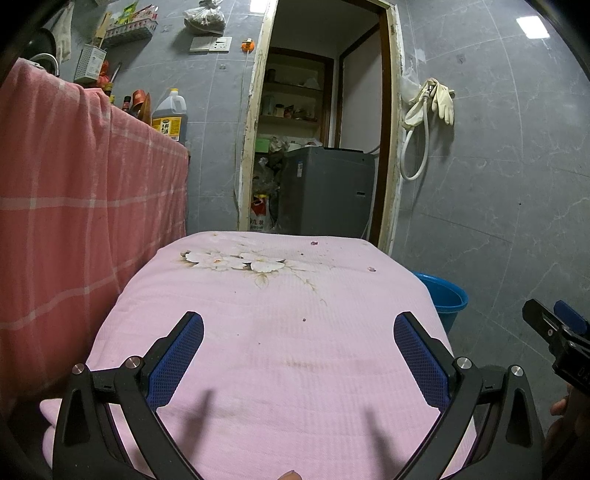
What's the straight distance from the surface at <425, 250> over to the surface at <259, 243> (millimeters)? approximately 866 millimeters
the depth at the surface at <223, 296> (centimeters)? approximately 24.7 centimeters
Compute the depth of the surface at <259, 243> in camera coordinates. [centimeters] approximately 47.9 centimeters
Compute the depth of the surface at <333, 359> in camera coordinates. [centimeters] approximately 16.8 centimeters
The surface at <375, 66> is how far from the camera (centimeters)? approximately 122.3 centimeters
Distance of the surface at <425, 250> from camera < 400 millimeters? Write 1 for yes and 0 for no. 0
